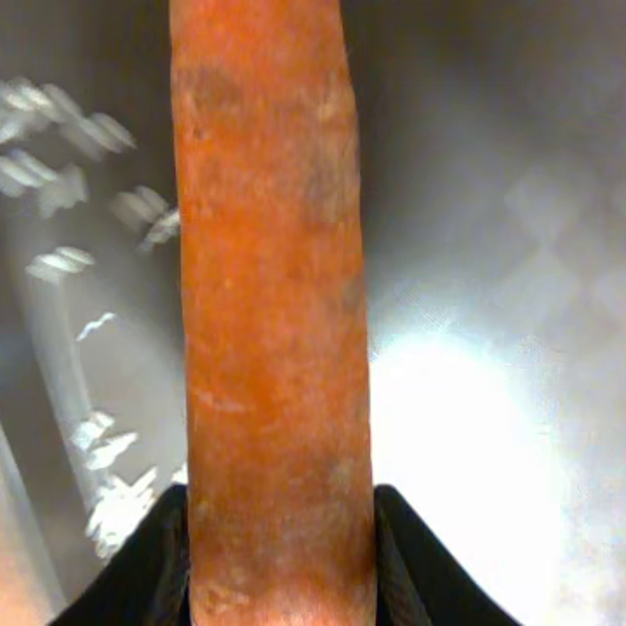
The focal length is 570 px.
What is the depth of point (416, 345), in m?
0.11
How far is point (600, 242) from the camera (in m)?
0.10
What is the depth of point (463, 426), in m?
0.12
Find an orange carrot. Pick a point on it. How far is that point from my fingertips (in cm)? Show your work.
Where the fingertips would meet: at (280, 513), depth ≈ 9.5 cm
Orange carrot: at (273, 298), depth ≈ 7.3 cm
Forward = object depth - fingertip depth = 7.3 - 9.5 = -2.2 cm
Right of the fingertips ≈ -0.1 cm
Down from the fingertips ≈ -3.6 cm
Distance = √(forward² + right² + down²) = √((-2.2)² + (-0.1)² + (-3.6)²) = 4.2 cm
